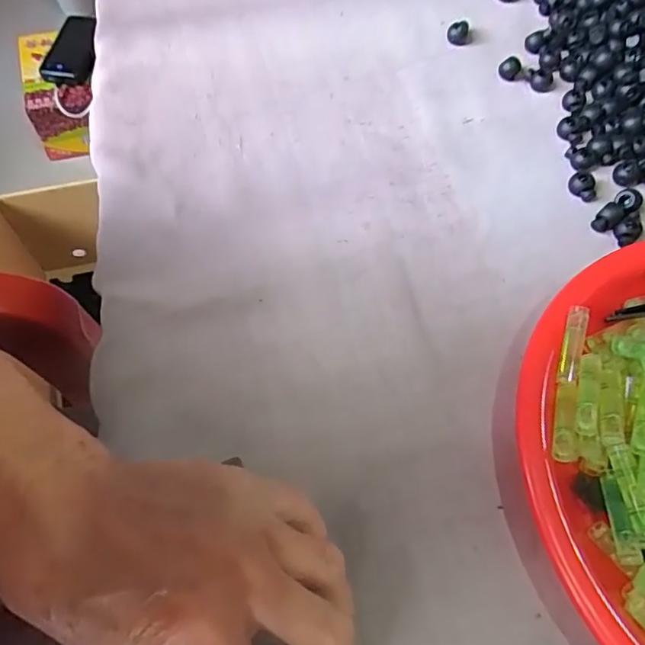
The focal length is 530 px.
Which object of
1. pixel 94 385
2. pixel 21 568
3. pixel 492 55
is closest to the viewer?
pixel 21 568

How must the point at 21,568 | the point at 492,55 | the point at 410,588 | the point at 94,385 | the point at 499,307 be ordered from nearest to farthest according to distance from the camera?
1. the point at 21,568
2. the point at 410,588
3. the point at 94,385
4. the point at 499,307
5. the point at 492,55

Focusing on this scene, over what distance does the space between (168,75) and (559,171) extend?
0.279m

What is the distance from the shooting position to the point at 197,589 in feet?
0.557

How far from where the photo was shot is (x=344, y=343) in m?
0.289

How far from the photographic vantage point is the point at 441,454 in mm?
260

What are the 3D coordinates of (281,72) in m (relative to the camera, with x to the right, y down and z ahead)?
(-0.030, -0.183, 0.390)

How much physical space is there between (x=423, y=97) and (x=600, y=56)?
0.443ft

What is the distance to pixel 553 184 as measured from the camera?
1.160 feet

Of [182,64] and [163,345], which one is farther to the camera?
[182,64]

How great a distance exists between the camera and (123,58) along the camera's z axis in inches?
15.38

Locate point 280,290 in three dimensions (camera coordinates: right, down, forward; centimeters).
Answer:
(-2.3, -1.8, 30.0)

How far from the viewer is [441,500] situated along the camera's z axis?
25.2 centimetres

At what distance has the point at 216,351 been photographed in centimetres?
28.0

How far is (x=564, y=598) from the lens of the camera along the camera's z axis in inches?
9.42

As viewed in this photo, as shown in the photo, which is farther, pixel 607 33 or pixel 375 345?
pixel 607 33

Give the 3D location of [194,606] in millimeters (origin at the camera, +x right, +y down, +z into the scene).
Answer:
(-40, 88, 166)

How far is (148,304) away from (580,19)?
0.390 metres

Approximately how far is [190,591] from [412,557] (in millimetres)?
113

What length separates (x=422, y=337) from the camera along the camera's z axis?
294mm

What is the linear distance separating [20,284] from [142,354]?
12.2 centimetres

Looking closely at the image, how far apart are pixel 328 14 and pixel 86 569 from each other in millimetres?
427

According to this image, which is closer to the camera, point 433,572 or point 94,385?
point 433,572
